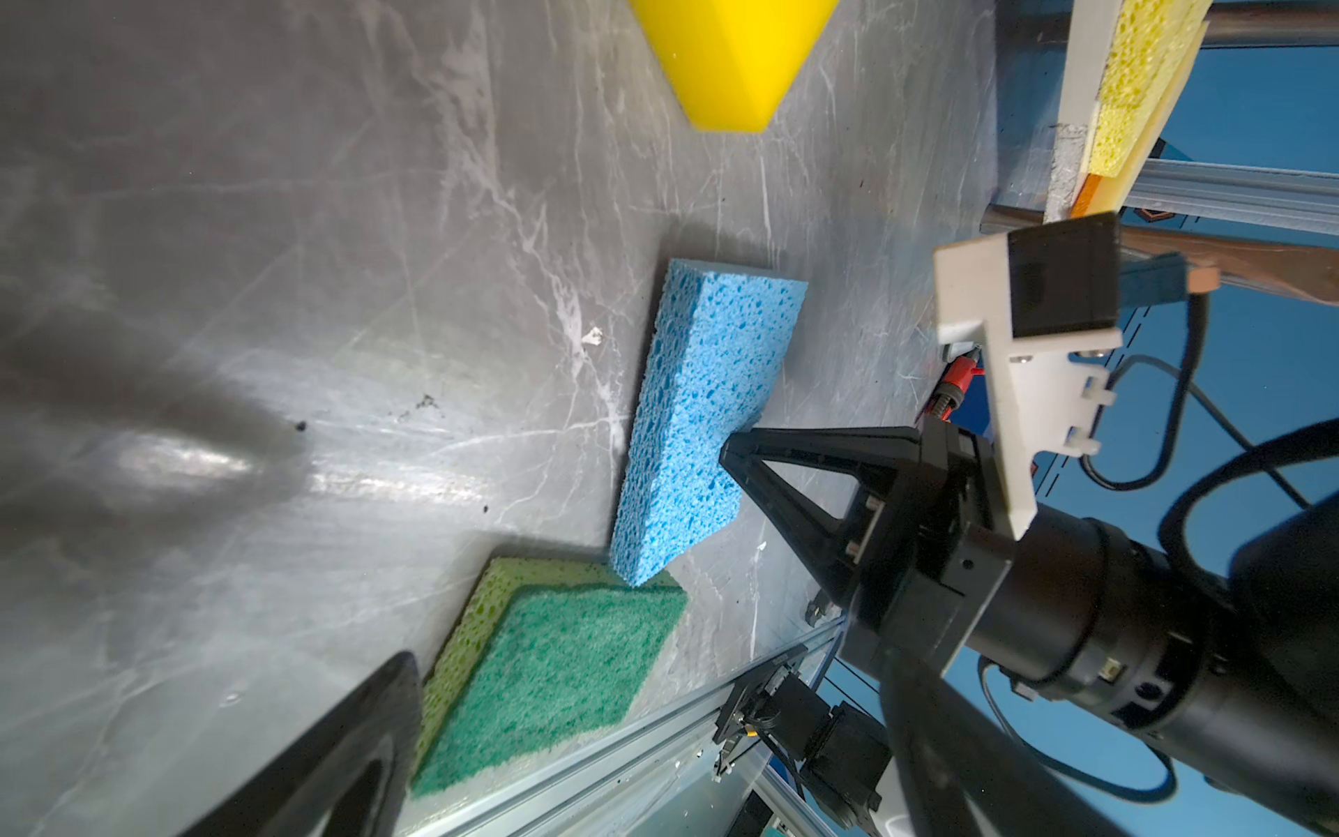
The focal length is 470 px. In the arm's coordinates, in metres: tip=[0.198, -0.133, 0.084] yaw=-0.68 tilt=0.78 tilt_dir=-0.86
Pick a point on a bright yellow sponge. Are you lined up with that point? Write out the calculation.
Bright yellow sponge: pixel (1127, 94)
Spot straight below the gripper: (468, 485)
Gap right in the image: about 0.322 m
Gap up in the image: about 0.088 m
Image right, in the arm's axes = (cos(yaw), sin(yaw)) = (cos(-0.68), sin(-0.68)) = (0.778, -0.629)
Image up, in the arm's axes = (-sin(yaw), cos(yaw)) = (0.629, 0.778)
Move = gap right * image right + gap up * image up = 0.322 * (0.778, -0.629) + 0.088 * (0.629, 0.778) = (0.306, -0.134) m
Goal = tip + move = (0.198, -0.133) + (0.306, -0.134) = (0.504, -0.267) m
Distance to move = sqrt(0.306^2 + (-0.134)^2) = 0.334 m
Lined up (within 0.02 m)? 0.334 >= 0.02, so no
